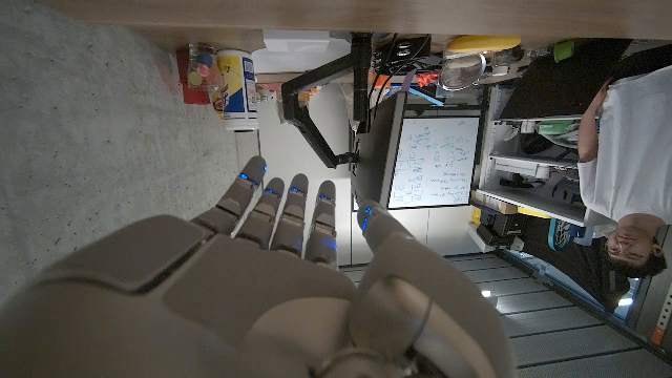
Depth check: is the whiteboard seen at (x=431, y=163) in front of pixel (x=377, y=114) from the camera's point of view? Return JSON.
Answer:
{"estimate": false}
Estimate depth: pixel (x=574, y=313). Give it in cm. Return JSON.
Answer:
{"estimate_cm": 187.4}
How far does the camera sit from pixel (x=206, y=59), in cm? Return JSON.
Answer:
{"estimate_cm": 64.3}
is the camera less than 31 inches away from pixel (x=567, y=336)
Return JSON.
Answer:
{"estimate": false}
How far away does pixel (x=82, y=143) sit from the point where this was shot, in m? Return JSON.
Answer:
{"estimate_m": 0.410}
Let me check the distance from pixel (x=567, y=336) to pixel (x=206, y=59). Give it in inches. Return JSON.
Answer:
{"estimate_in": 104.1}
